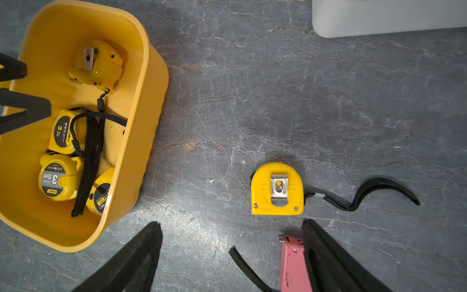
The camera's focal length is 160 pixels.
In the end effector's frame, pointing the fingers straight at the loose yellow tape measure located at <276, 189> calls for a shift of 5 cm right and 4 cm down.
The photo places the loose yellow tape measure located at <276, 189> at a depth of 18 cm.
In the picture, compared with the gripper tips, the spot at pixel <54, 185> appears higher.
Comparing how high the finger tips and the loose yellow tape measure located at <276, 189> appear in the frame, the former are lower.
